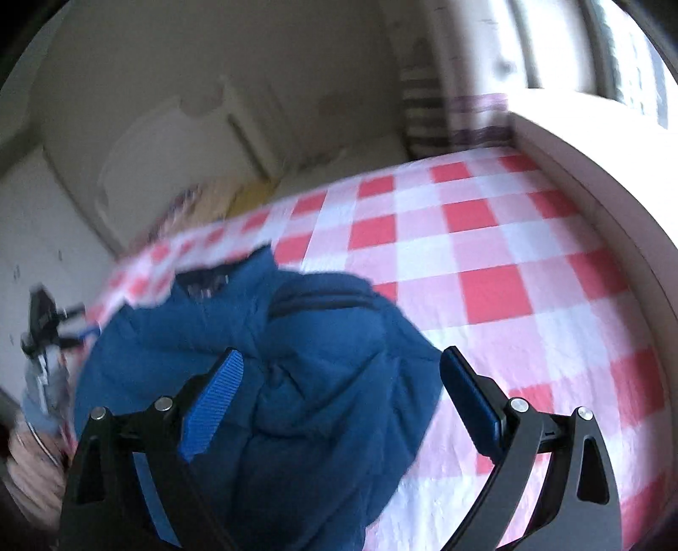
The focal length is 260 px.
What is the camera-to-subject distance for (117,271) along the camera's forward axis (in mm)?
586

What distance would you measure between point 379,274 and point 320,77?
0.982 metres

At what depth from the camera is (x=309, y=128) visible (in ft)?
3.220

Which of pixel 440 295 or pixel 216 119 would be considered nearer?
pixel 440 295

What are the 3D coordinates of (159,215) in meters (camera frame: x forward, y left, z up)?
(1.342, 1.161, 0.419)

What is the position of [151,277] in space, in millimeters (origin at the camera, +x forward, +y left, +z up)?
(545, 486, 8)

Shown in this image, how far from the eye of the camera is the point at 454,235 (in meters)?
0.259

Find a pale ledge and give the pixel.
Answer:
[593, 170]

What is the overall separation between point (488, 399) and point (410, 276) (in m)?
0.184

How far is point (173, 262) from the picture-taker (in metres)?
0.548

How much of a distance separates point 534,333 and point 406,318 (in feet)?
0.365

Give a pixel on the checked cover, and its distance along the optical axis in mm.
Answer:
(487, 262), 219 mm

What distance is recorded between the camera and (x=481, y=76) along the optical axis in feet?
0.824

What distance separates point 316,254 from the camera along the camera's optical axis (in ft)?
1.073

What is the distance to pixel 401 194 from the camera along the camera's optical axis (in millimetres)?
348

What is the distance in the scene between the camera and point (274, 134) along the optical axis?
39.73 inches

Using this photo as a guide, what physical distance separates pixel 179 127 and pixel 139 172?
45.2cm

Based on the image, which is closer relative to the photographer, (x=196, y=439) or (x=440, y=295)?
(x=196, y=439)

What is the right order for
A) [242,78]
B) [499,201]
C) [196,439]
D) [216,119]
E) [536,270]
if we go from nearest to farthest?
[196,439] → [536,270] → [499,201] → [242,78] → [216,119]
